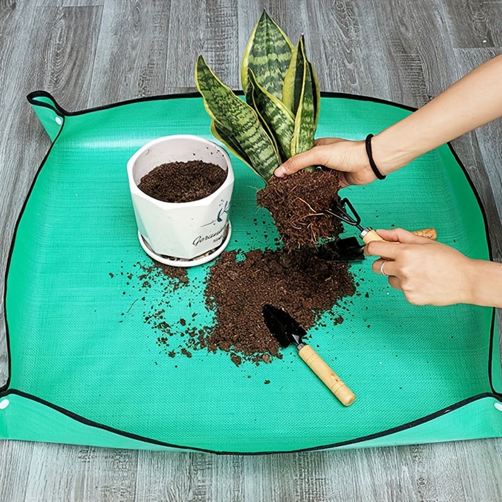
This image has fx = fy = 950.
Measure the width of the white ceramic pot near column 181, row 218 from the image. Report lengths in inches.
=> 5.4 inches.
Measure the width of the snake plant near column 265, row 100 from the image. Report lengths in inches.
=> 6.3 inches.
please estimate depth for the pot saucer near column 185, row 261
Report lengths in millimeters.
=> 1387 millimeters.
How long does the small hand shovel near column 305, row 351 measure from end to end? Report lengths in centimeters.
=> 18.0 centimeters.
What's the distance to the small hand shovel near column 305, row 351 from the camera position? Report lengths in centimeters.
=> 129.2 centimeters.
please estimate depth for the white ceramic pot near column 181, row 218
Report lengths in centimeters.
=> 129.2 centimeters.
